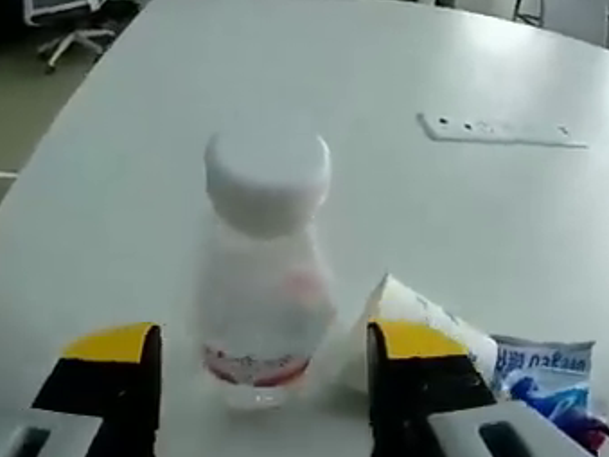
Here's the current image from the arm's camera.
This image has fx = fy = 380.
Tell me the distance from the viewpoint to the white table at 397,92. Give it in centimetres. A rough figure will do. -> 48
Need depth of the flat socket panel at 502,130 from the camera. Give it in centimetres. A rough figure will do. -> 44
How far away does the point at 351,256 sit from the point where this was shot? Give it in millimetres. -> 293
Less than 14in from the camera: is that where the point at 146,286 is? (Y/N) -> Y
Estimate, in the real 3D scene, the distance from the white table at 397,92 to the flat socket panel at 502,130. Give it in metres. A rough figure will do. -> 0.15
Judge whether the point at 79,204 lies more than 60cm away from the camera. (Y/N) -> N
